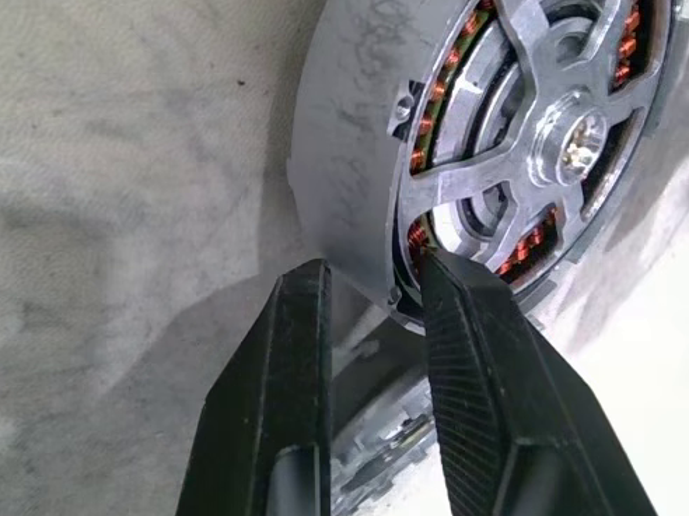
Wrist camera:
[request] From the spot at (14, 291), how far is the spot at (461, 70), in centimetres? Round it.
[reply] about 8 centimetres
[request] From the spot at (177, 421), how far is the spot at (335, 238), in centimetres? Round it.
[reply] about 5 centimetres
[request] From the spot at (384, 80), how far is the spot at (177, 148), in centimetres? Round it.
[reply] about 3 centimetres
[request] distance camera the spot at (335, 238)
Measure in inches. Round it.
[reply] about 4 inches
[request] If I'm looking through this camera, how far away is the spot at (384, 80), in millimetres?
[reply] about 75 millimetres
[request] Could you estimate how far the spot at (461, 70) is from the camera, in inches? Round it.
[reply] about 4 inches
